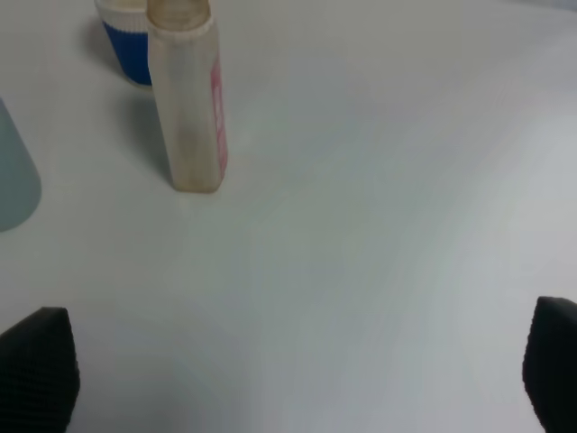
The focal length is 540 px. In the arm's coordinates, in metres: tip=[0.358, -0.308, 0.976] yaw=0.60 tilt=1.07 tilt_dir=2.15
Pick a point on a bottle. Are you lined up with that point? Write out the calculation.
Bottle: pixel (188, 107)
Spot straight below the gripper: below the image
Gap right in the image ~ -0.065 m
Gap up in the image ~ 0.233 m
Image right, in the arm's axes = (cos(yaw), sin(yaw)) = (cos(0.60), sin(0.60)) = (0.825, 0.565)
Image up, in the arm's axes = (-sin(yaw), cos(yaw)) = (-0.565, 0.825)
Move = gap right * image right + gap up * image up = -0.065 * (0.825, 0.565) + 0.233 * (-0.565, 0.825) = (-0.185, 0.155) m
Target = tip + move = (0.358, -0.308) + (-0.185, 0.155) = (0.173, -0.153) m
Distance to move = sqrt((-0.185)**2 + 0.155**2) = 0.241 m
Lined up (within 0.02 m)? 0.241 >= 0.02, so no
